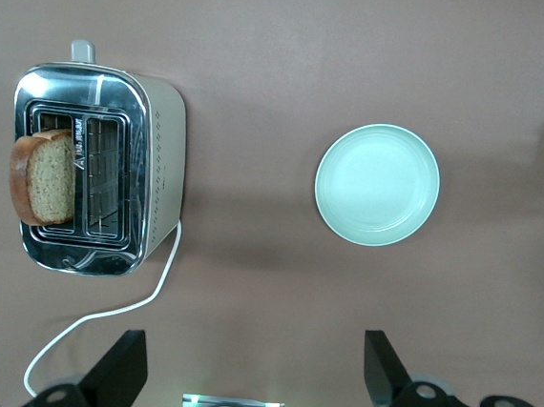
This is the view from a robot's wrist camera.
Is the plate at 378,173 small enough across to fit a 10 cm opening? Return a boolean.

false

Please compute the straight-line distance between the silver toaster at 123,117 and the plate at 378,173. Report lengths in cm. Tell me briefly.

Roughly 38.9 cm.

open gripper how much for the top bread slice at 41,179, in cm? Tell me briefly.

Just about 7.5 cm.

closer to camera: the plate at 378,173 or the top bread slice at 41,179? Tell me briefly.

That would be the top bread slice.

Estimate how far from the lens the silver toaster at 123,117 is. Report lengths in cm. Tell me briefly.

40.9 cm, roughly.

